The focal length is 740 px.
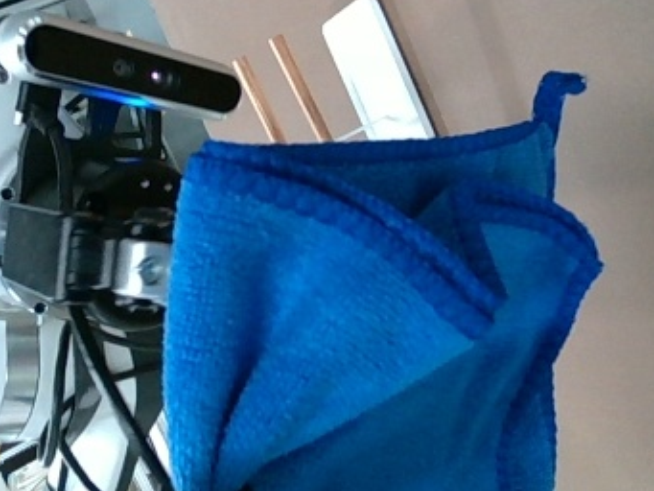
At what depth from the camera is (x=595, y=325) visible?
2.240ft

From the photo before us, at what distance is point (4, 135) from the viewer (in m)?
0.321

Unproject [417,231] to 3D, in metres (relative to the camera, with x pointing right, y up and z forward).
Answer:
(0.016, 0.003, 0.138)

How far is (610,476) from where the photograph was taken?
0.758 metres

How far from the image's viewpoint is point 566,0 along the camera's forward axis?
1.825ft

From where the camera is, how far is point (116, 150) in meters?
0.310

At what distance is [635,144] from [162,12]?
2.887 feet

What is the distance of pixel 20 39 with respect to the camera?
0.281 metres

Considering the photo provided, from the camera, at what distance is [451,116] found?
72.1 cm

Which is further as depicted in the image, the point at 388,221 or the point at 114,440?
the point at 114,440

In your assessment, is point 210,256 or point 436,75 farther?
point 436,75

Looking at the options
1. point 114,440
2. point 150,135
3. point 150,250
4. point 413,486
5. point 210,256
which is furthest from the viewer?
point 114,440

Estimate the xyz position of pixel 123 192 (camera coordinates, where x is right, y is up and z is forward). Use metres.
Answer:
(-0.084, 0.022, 0.301)

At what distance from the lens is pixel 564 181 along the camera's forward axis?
2.094ft

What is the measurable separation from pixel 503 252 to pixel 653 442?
1.977 ft

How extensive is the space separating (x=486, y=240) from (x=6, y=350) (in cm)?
29.2

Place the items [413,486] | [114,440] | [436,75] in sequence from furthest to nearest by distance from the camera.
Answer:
[436,75] > [114,440] > [413,486]

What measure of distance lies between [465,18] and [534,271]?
0.526 metres

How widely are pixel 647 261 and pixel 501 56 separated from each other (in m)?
0.202

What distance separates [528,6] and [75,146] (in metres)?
0.411

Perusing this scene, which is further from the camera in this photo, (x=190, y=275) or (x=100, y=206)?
(x=100, y=206)

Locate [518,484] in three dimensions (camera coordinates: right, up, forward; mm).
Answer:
(44, -55, 175)

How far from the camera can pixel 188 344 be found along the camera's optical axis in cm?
13.9
